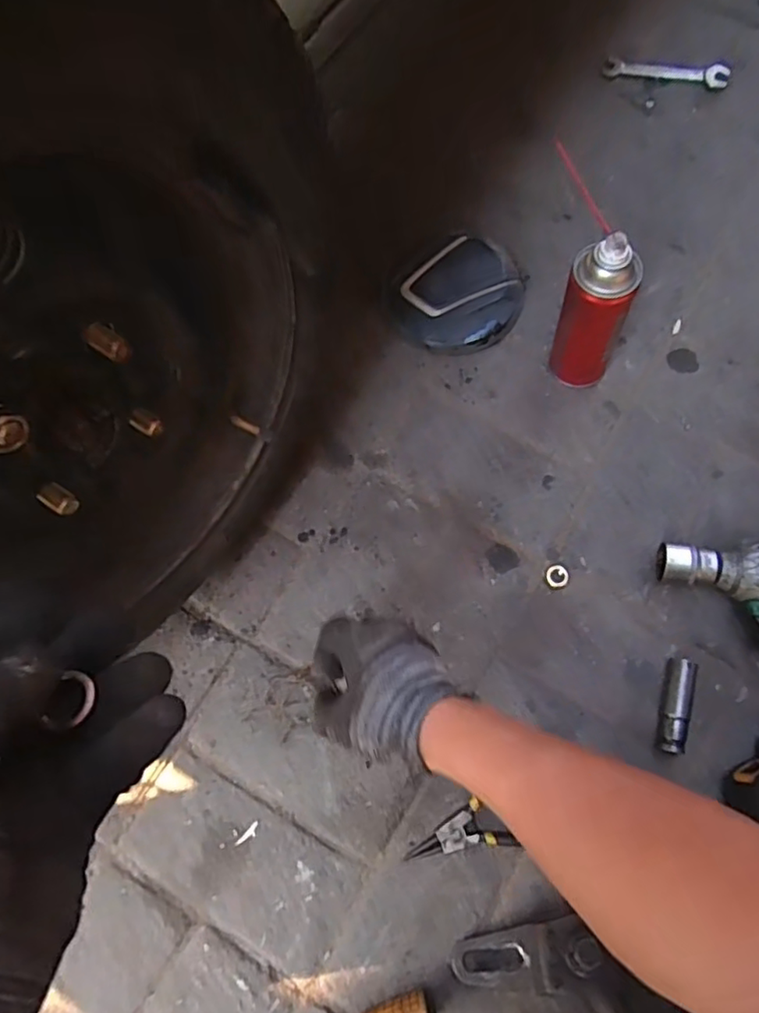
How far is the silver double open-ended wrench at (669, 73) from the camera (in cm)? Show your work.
Edges: (602, 72), (730, 77)
Real span across the line of sight ≈ 16.4 cm
Span in the image = √((730 − 602)² + (77 − 72)²) = 128 px
Focal length ≈ 610 px
Distance from the camera = focal length × real span / span in the image = 610 × 16.4 / 128 = 78.2 cm
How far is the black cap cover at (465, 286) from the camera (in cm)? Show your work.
Edges: (390, 295), (524, 295)
Real span across the line of sight ≈ 14.5 cm
Span in the image = 524 − 390 = 134 px
Distance from the camera = focal length × real span / span in the image = 610 × 14.5 / 134 = 66.0 cm
